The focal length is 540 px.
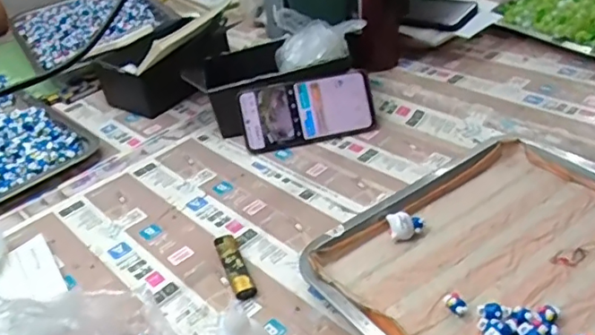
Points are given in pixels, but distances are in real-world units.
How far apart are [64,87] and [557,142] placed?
69.8cm

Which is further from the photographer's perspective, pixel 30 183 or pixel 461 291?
pixel 30 183

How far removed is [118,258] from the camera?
531 mm

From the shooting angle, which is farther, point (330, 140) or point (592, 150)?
point (330, 140)

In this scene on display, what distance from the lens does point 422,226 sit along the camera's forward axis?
507 mm

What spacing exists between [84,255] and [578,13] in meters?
0.671

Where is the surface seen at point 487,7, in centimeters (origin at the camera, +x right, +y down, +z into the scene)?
(26.5, -22.2, 75.1)

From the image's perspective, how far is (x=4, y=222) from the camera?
1.928 ft

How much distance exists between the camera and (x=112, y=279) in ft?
1.669

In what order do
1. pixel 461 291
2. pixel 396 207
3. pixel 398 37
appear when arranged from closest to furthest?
pixel 461 291 → pixel 396 207 → pixel 398 37

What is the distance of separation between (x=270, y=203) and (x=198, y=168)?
11.7 cm

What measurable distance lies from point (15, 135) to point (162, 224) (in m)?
0.273

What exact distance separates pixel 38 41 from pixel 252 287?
0.690 m

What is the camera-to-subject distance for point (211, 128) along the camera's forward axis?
71.0 centimetres

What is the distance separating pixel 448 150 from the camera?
0.621 m

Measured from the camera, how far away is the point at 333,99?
2.176 feet

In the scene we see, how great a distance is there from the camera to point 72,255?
0.541 metres

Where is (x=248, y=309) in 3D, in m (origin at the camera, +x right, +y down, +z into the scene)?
(-0.042, 0.123, 0.467)

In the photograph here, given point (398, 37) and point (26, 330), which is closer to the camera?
point (26, 330)

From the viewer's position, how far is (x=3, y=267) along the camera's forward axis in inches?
20.53

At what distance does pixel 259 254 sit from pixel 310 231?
5.6 centimetres

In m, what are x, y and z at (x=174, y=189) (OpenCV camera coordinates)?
(-0.141, 0.025, 0.616)

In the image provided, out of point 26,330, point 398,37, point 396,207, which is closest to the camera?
point 26,330
